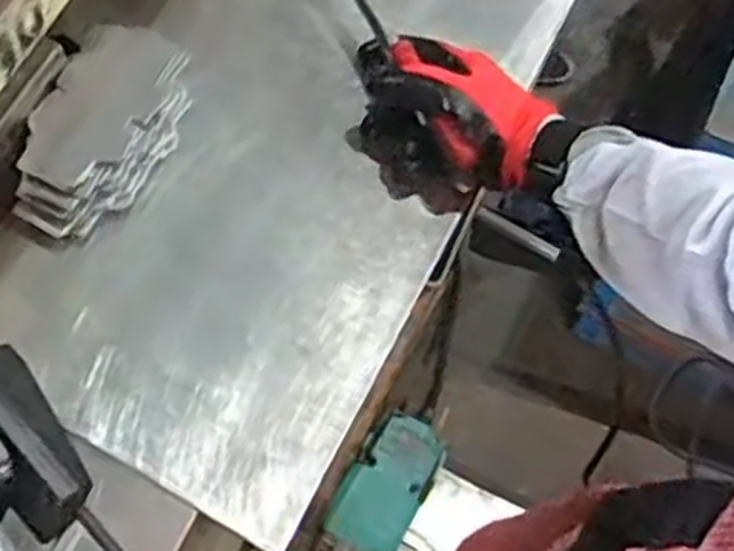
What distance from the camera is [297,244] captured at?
2.127 ft

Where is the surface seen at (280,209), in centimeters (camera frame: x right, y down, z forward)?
(-5.8, -4.4, 65.8)

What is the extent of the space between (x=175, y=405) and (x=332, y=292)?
0.120m

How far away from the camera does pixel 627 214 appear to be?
20.83 inches

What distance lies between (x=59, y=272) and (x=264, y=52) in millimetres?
210

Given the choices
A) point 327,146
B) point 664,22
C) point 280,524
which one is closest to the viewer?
point 280,524

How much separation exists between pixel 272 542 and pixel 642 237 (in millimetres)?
268

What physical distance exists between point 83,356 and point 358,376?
0.558 feet

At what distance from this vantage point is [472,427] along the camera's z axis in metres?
1.482

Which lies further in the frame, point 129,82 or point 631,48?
point 631,48

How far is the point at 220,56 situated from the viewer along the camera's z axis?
68.4cm

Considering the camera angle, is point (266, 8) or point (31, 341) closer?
point (31, 341)

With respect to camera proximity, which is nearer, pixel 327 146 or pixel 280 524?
pixel 280 524

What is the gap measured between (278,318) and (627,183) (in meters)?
0.228

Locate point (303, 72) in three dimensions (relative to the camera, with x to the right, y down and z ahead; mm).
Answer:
(-45, -144, 689)

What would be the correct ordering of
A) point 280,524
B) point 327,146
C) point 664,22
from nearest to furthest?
point 280,524 < point 327,146 < point 664,22

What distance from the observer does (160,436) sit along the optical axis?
0.593 meters

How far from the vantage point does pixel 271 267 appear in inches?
25.29

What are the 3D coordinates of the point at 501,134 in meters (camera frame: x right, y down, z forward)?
(0.080, -0.085, 0.591)

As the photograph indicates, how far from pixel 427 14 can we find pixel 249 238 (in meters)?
0.222

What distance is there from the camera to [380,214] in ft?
2.153

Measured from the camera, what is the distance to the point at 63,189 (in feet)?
1.924

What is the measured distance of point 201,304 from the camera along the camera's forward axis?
0.626 metres
